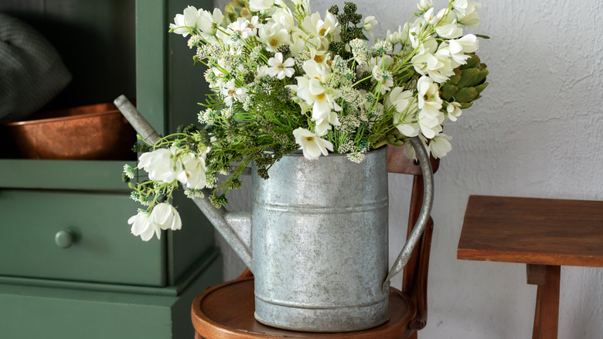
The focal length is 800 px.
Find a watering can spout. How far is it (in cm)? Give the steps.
Position in the image: (215, 216)
Opposite edges: (117, 98), (252, 270)
Apparent span = √((252 − 117)² + (270 − 98)²) = 219 px
Physical span ≈ 35.6 cm
Distance from the camera = focal length × physical span ÷ apparent span = 800 × 35.6 ÷ 219 = 130.0 cm
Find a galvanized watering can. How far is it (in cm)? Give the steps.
Position in the image: (316, 237)
Opposite edges: (117, 105), (390, 277)
Apparent span = √((390 − 117)² + (277 − 105)²) = 323 px
Physical span ≈ 48.7 cm
Distance from the camera = focal length × physical span ÷ apparent span = 800 × 48.7 ÷ 323 = 120.6 cm
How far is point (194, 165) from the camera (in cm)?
105.9
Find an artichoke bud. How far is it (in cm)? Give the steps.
Position in the image: (465, 83)
Opposite edges: (450, 101), (482, 63)
Apparent span = √((482 − 450)² + (101 − 63)²) = 50 px
Physical span ≈ 7.2 cm
Distance from the camera = focal length × physical span ÷ apparent span = 800 × 7.2 ÷ 50 = 115.2 cm
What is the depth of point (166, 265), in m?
1.58
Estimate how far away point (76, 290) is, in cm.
159.0
